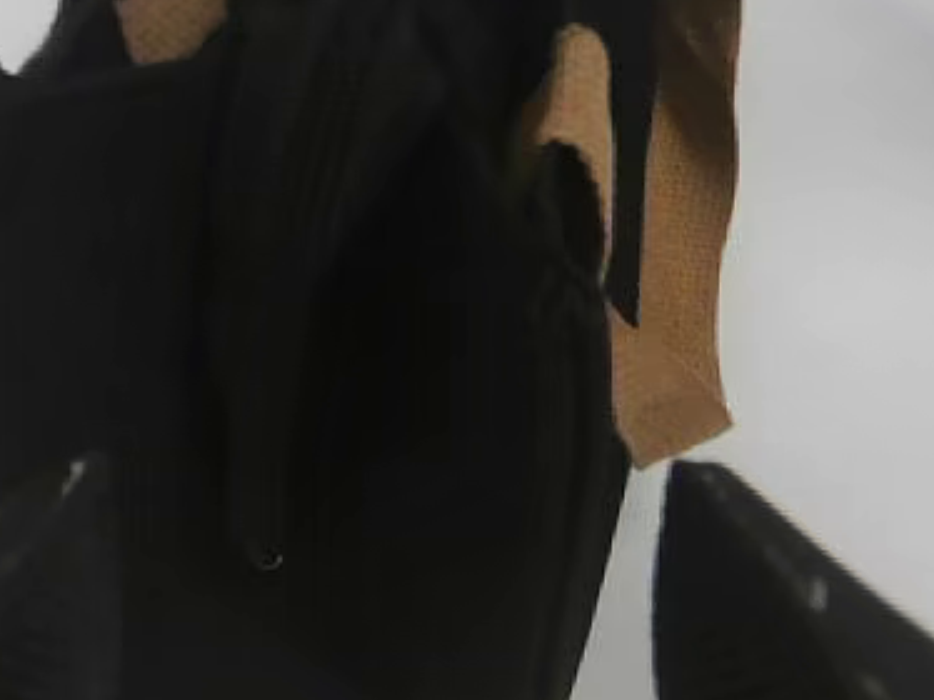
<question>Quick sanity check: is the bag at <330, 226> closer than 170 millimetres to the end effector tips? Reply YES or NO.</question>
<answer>YES</answer>
